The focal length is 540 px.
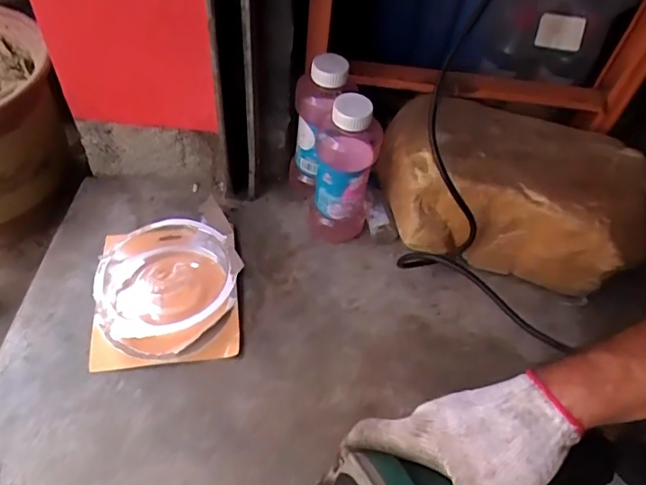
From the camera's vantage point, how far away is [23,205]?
0.721m

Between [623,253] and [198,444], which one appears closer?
[198,444]

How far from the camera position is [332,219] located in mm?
666

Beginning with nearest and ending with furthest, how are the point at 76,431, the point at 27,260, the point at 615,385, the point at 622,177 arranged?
1. the point at 615,385
2. the point at 76,431
3. the point at 622,177
4. the point at 27,260

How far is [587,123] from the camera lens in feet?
2.387

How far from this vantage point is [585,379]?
1.099ft

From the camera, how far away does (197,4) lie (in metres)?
0.513

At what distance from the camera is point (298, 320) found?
24.22 inches

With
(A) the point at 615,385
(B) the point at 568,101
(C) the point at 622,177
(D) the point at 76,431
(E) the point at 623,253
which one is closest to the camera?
(A) the point at 615,385

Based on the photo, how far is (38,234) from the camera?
2.638 feet

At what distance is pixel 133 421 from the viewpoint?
1.764 ft

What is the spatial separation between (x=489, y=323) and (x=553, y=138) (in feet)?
0.811

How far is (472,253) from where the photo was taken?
65.1 centimetres

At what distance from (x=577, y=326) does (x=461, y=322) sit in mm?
138

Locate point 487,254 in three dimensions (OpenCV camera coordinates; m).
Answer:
(0.199, 0.015, 0.647)

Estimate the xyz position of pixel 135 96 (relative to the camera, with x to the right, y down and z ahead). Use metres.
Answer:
(-0.225, -0.176, 0.652)

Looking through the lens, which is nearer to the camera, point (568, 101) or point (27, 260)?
point (568, 101)

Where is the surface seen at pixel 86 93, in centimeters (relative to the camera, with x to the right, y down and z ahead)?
(-28.1, -17.7, 64.7)

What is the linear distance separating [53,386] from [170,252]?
0.197m

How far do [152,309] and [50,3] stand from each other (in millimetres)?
330

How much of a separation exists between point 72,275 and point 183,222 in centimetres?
14.2

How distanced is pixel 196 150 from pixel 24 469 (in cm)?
40.4

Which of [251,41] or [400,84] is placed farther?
[400,84]
